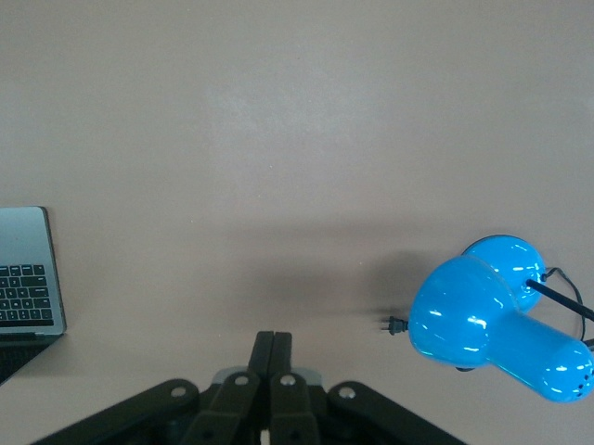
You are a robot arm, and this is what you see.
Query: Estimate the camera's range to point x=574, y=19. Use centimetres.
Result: 49.0 centimetres
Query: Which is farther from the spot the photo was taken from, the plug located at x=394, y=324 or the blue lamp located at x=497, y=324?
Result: the plug
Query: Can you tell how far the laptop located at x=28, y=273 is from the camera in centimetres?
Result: 56.1 centimetres
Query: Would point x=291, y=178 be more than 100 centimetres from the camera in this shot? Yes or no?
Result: no
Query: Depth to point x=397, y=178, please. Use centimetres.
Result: 53.4 centimetres
